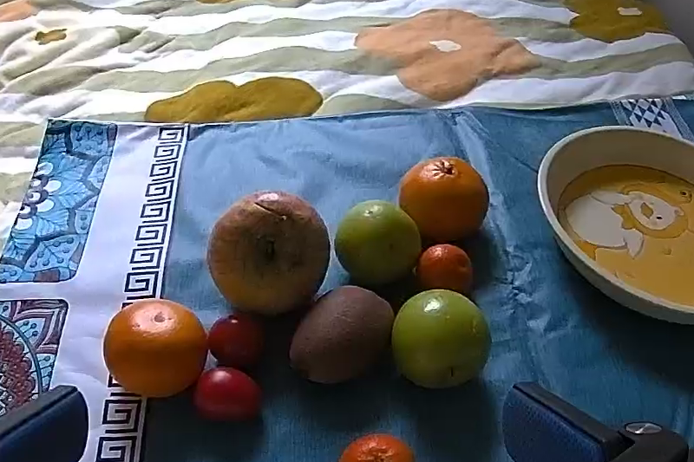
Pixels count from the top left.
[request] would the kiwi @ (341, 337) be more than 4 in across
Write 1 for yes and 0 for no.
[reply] 0
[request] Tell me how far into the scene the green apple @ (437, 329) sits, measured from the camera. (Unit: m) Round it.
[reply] 0.33 m
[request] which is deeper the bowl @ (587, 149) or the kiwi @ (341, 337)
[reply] the bowl
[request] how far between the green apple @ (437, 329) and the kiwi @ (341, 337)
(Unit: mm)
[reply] 52 mm
